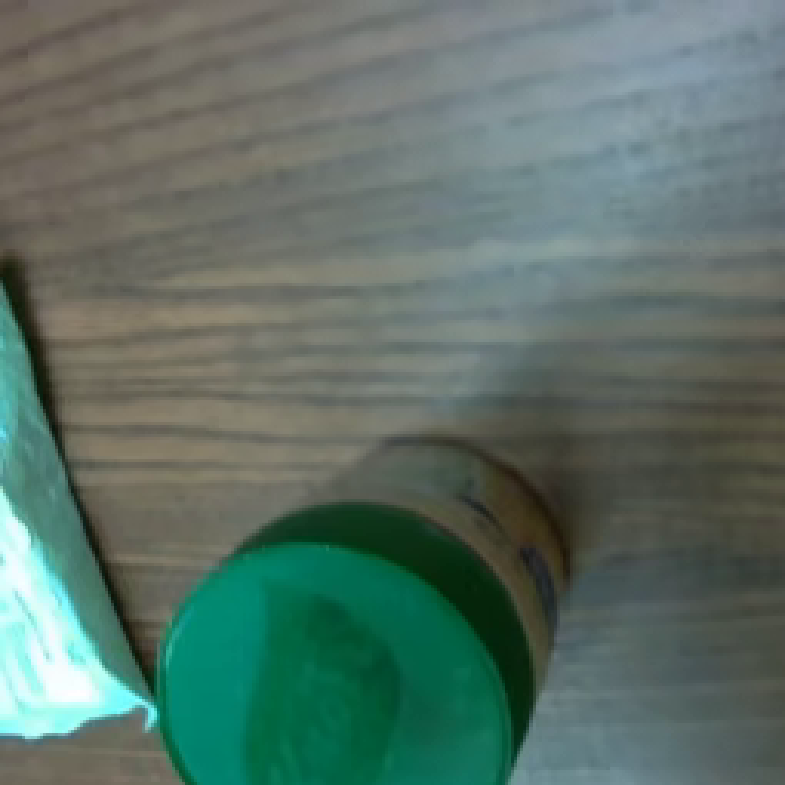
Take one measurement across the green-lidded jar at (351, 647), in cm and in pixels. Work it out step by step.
True span ≈ 6.1 cm
Edges: (194, 588), (528, 714)
Span in the image = √((528 − 194)² + (714 − 588)²) = 357 px
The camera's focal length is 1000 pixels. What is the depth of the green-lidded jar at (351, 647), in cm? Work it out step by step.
Distance from the camera = focal length × true span / span in the image = 1000 × 6.1 / 357 = 17.1 cm
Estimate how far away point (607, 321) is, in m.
0.22
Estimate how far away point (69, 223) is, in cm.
24.6
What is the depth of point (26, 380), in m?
0.25
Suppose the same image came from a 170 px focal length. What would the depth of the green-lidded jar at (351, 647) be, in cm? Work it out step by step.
Distance from the camera = focal length × true span / span in the image = 170 × 6.1 / 357 = 2.9 cm
